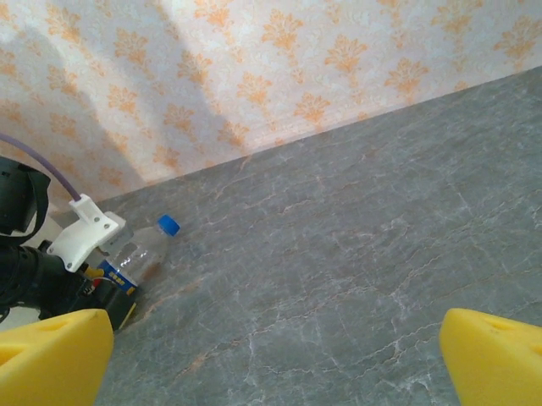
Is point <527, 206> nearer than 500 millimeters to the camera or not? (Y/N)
Y
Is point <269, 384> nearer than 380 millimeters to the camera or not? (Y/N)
Y
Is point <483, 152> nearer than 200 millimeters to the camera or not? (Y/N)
N
